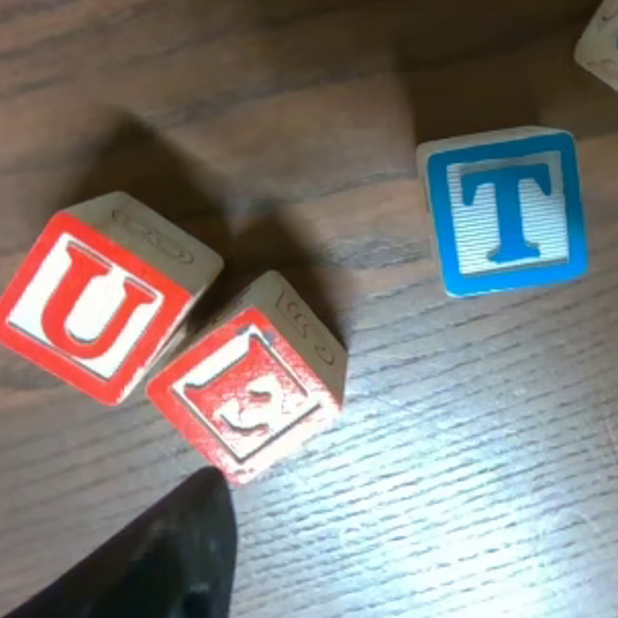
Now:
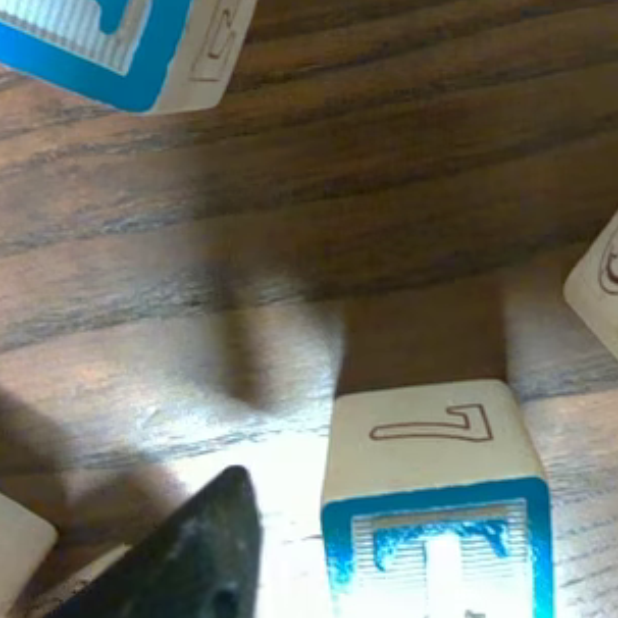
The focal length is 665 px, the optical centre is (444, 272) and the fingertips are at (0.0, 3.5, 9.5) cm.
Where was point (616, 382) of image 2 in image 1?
[617, 127]
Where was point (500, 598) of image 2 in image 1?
[547, 229]
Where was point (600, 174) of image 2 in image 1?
out of view
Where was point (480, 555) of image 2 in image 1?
[532, 193]
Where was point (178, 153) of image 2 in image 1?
out of view
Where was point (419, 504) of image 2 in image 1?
[489, 155]
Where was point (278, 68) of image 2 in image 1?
out of view
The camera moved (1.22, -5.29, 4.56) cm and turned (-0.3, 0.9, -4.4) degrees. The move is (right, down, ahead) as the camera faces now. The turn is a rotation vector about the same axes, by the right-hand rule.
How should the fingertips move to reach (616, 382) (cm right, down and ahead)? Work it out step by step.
Match in image 1: (617, 127)
Lens distortion: small
With the camera's turn undone = (617, 127) rotated by (0.3, -0.9, 4.4) degrees = (617, 137)
Parallax in y = 137 - 382 = -245 px
Pixels from centre = 137 - 272 = -135 px
Depth = (focal length × move down - pixels from centre × move ahead) / parallax = (665 × (-5.29) - (-135) × 4.56) / (-245) = (-3517.85 - (-615.6)) / (-245) = -2902.25 / (-245) = 11.8 cm
Right of the camera = (x - centre x) × depth / focal length = (616 - 444) × 11.8 / 665 = 3.1 cm
Down from the camera = (y - centre y) × depth / focal length = (382 - 272) × 11.8 / 665 = 2.0 cm
Offset = (right, down, depth) - fingertips = (3.1, 2.0, 11.8) - (0.0, 3.5, 9.5) = (3.1, -1.5, 2.3) cm
Would the fingertips close on that exact spot? no
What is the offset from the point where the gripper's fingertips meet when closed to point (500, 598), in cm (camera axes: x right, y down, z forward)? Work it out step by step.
Match in image 1: (547, 229)
Lens distortion: small
With the camera's turn undone = (547, 229) rotated by (0.3, -0.9, 4.4) degrees = (539, 233)
Parallax in y = 233 - 598 = -365 px
Pixels from centre = 233 - 272 = -39 px
Depth = (focal length × move down - pixels from centre × move ahead) / parallax = (665 × (-5.29) - (-39) × 4.56) / (-365) = (-3517.85 - (-177.84)) / (-365) = -3340.01 / (-365) = 9.2 cm
Right of the camera = (x - centre x) × depth / focal length = (500 - 444) × 9.2 / 665 = 0.8 cm
Down from the camera = (y - centre y) × depth / focal length = (598 - 272) × 9.2 / 665 = 4.5 cm
Offset = (right, down, depth) - fingertips = (0.8, 4.5, 9.2) - (0.0, 3.5, 9.5) = (0.8, 1.0, -0.3) cm
Would the fingertips close on that exact spot? yes
